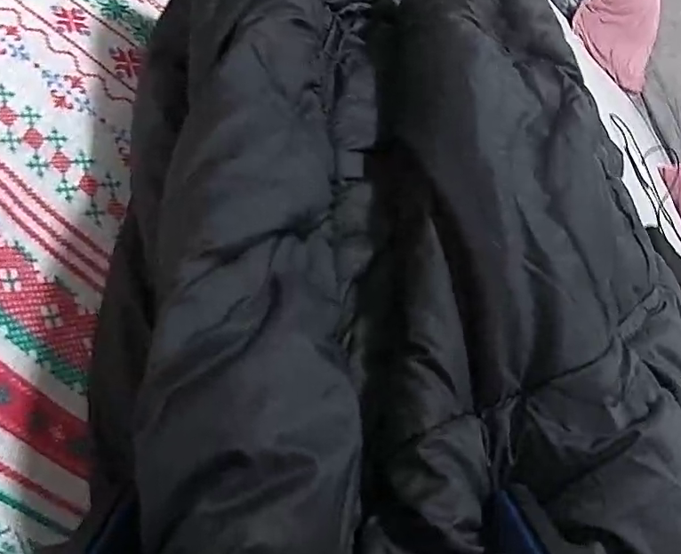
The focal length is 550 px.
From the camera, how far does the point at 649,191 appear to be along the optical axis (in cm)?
107.0

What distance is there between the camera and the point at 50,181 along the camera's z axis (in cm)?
13.7

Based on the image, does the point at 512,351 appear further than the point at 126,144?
No

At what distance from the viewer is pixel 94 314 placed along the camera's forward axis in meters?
0.133

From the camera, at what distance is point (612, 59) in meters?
1.575

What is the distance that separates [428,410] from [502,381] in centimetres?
1.8

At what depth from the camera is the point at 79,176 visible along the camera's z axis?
0.144 meters

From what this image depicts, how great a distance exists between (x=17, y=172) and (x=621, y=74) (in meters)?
1.961

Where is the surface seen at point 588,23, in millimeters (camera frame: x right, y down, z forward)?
(792, -838, 1493)

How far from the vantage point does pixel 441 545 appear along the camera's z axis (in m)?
0.094

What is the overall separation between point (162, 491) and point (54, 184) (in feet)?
0.325

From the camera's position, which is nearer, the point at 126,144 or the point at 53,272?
the point at 53,272

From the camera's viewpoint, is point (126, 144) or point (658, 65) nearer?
point (126, 144)

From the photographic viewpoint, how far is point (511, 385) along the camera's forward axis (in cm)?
11.2

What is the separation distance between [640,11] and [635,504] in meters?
1.976

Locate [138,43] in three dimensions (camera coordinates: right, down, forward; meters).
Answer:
(-0.073, -0.089, 0.180)

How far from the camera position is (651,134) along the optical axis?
1.674 meters

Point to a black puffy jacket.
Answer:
[380, 325]
